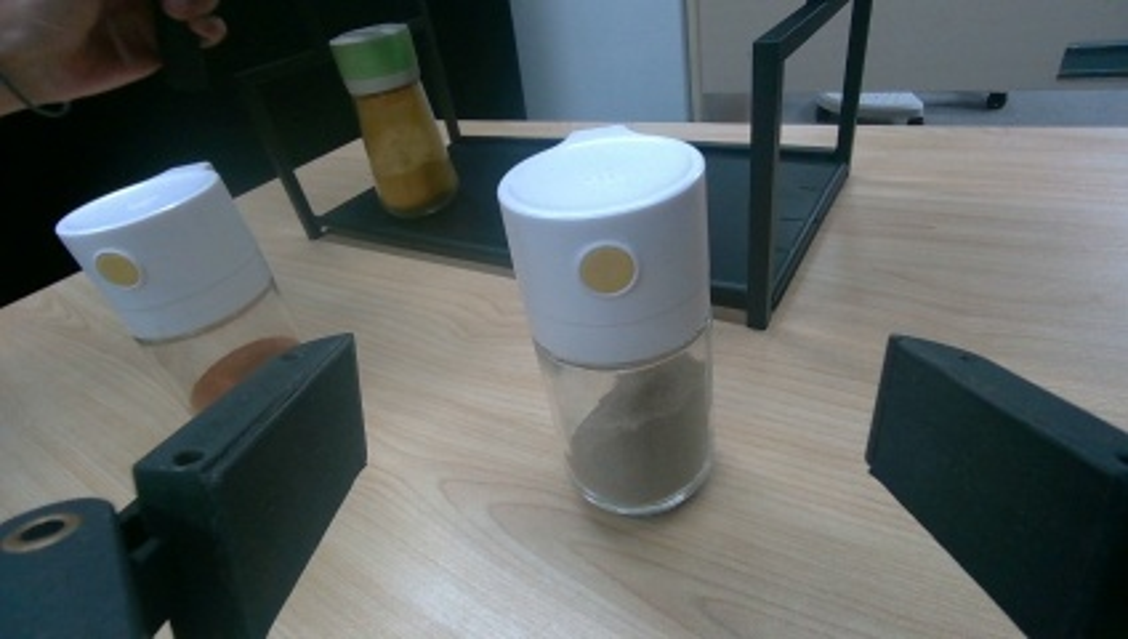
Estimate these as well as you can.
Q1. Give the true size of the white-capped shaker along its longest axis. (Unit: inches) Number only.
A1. 5.3

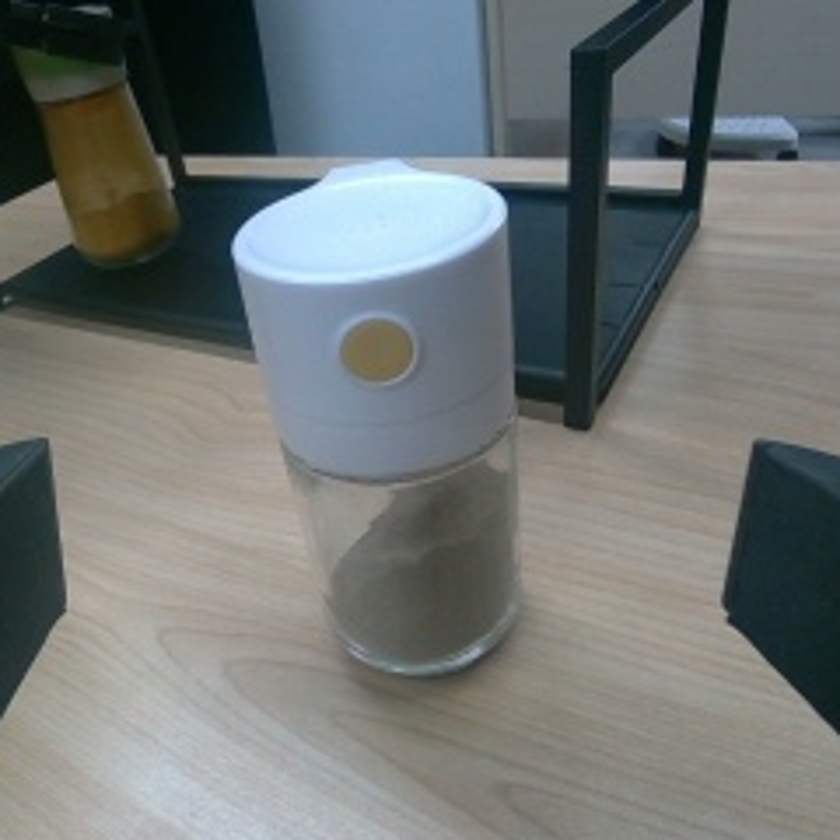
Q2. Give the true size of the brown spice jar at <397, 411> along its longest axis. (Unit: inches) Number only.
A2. 5.4

